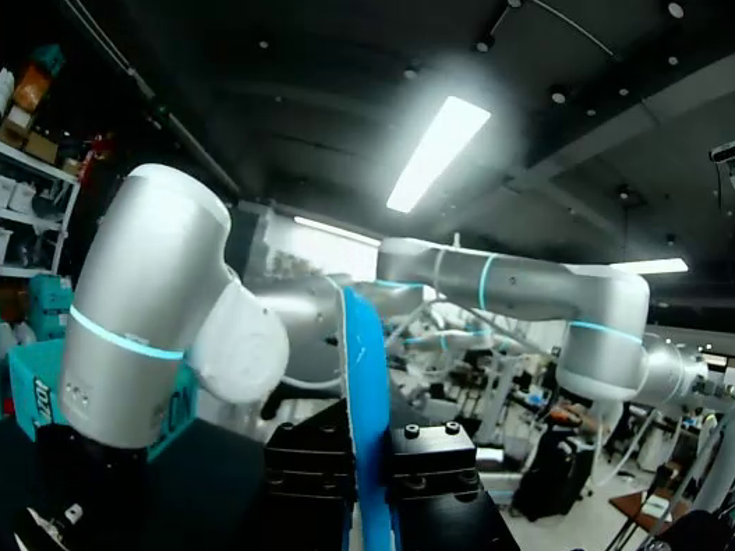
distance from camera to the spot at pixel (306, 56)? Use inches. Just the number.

80.5

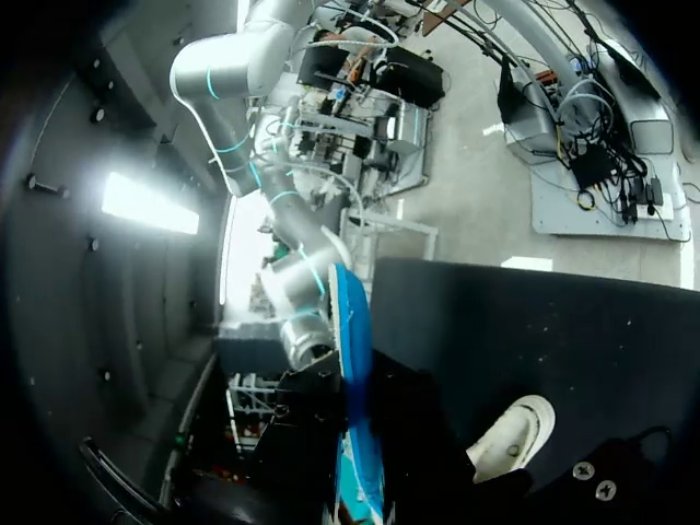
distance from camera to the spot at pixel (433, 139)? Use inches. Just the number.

64.8

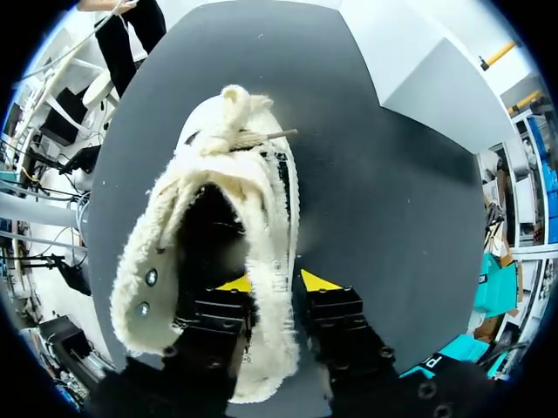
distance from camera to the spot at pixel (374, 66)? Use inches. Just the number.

7.1

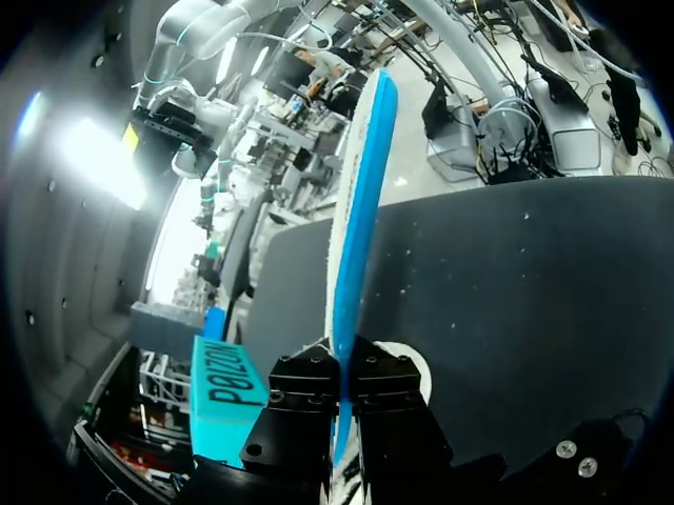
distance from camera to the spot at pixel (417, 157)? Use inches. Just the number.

54.4

